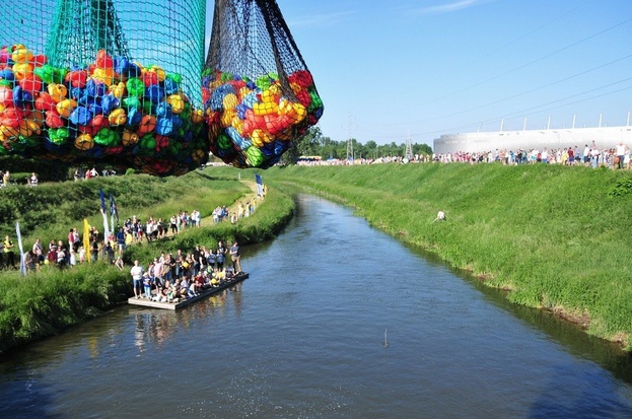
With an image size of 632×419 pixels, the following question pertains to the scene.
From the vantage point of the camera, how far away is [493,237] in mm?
30376

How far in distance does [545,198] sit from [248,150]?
31927 mm

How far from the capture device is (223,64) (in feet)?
15.0

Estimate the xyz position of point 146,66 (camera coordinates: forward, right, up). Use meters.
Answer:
(3.72, -1.02, 0.87)

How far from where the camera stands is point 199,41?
4.62m

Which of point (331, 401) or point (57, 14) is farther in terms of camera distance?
point (331, 401)

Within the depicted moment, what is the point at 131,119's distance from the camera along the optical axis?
3.48 metres

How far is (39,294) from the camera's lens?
1952 cm

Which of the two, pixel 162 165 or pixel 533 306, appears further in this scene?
pixel 533 306

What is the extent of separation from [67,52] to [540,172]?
37745 millimetres

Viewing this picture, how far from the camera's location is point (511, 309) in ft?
72.3

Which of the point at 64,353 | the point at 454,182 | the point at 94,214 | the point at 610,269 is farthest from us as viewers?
the point at 454,182

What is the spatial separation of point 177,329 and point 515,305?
12149 mm

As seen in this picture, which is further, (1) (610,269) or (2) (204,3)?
(1) (610,269)

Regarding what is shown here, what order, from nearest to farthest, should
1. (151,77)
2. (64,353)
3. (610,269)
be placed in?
(151,77), (64,353), (610,269)

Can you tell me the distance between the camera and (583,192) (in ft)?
101

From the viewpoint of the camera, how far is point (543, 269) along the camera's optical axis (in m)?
23.8

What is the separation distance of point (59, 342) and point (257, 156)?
1716cm

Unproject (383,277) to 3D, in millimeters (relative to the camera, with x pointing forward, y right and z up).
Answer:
(27027, 2993, -2991)

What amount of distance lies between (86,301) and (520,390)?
14611 millimetres

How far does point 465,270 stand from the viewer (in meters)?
28.5

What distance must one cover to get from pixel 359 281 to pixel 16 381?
1414 cm

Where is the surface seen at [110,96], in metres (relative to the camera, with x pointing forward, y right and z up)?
(3.43, -1.15, 0.63)
